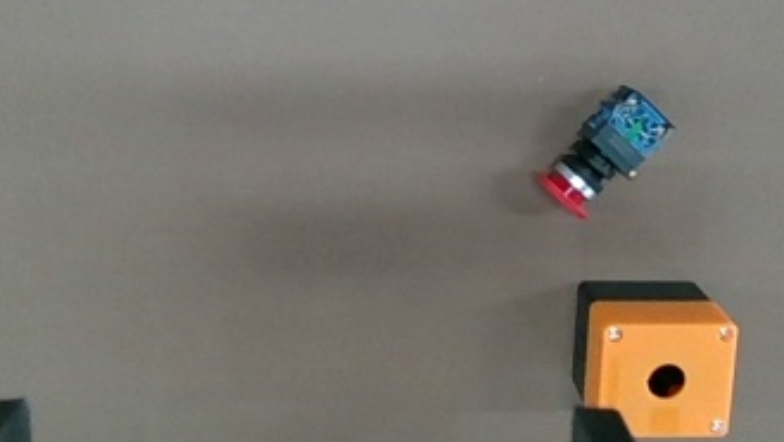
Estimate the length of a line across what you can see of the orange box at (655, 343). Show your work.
Real size ≈ 8.9 cm
Opposite edges: (655, 283), (655, 436)
Size in the image = 436 - 283 = 153 px
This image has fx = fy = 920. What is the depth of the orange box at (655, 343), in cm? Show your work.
Distance = focal length · real size / size in the image = 920 · 8.9 / 153 = 53.5 cm
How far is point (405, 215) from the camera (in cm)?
56.9
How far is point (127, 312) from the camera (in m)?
0.579
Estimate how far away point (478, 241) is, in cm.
57.3
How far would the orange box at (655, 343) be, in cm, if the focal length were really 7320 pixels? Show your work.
Distance = focal length · real size / size in the image = 7320 · 8.9 / 153 = 425.8 cm
